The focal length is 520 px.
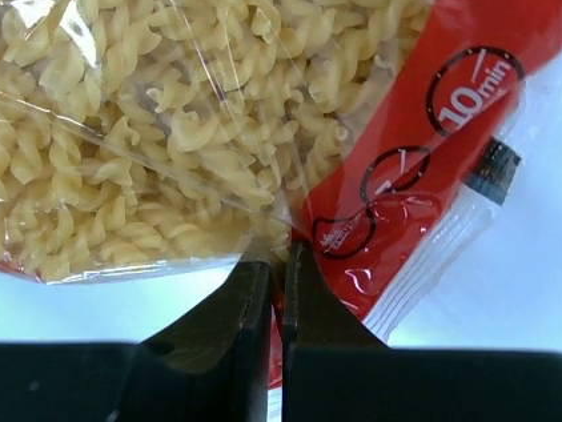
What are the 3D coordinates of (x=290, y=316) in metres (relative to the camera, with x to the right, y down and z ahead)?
(0.002, 0.018, 0.090)

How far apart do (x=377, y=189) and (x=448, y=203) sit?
19mm

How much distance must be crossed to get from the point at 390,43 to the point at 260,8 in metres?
0.031

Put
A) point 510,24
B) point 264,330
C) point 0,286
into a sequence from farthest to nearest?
1. point 0,286
2. point 510,24
3. point 264,330

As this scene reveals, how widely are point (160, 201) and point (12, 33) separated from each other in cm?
5.2

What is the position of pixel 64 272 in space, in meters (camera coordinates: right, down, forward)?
(-0.055, 0.015, 0.136)

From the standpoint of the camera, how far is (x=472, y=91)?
0.391ft

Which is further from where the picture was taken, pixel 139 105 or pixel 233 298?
pixel 139 105

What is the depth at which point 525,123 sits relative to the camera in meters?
0.146

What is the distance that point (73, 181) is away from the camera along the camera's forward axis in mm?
129

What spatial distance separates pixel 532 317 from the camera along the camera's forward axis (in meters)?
0.167

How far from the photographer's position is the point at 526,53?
11.7cm

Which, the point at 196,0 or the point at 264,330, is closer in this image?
the point at 264,330

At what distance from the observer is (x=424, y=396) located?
0.032 metres

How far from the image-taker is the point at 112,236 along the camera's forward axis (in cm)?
13.3

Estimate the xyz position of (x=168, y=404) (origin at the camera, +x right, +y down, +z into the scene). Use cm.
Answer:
(-0.9, 1.6, 4.4)

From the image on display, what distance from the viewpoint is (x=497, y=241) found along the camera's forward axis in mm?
159

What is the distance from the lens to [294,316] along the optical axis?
0.090 metres

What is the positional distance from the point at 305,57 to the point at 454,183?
48 millimetres

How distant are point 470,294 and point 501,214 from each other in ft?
0.094

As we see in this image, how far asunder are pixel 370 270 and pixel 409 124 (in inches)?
1.53

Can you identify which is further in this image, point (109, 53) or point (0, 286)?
point (0, 286)

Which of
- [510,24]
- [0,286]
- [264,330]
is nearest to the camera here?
[264,330]
